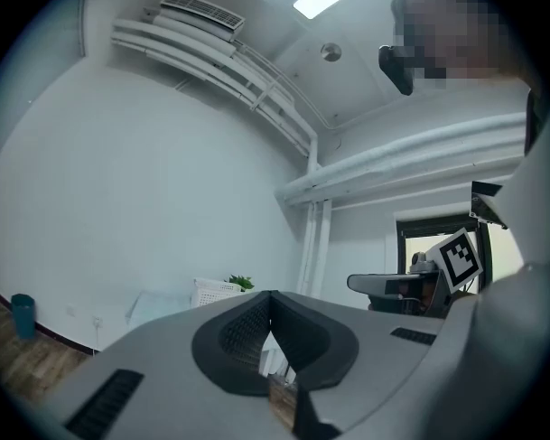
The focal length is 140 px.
Q: Do you have the basket in sight?
A: yes
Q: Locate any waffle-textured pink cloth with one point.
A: not in this picture
